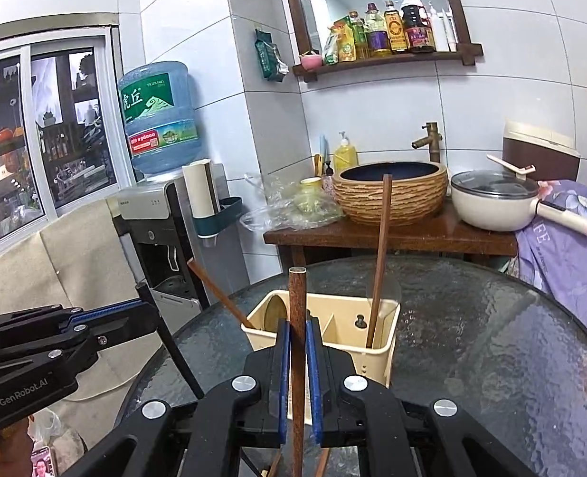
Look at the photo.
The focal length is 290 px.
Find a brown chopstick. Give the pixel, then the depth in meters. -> (296, 304), 0.117 m
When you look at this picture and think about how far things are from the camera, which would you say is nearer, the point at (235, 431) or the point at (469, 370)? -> point at (235, 431)
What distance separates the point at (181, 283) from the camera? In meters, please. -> 0.990
